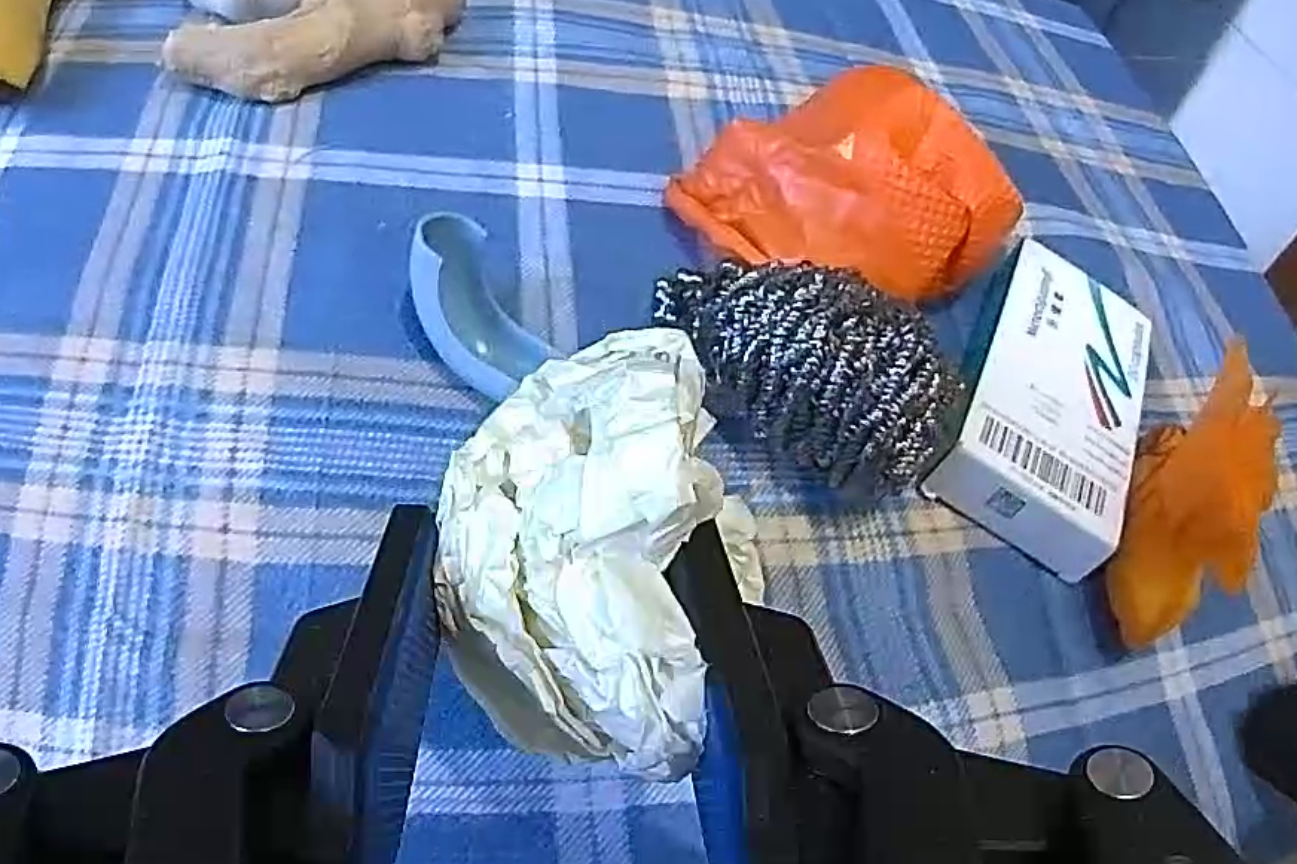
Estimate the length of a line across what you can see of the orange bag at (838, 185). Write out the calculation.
True size ≈ 6.1 cm
Opposite edges: (777, 121), (942, 294)
Size in pixels = √((942 - 777)² + (294 - 121)²) = 239 px
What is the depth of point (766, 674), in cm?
8.4
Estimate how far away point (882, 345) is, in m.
0.179
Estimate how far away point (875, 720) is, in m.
0.075
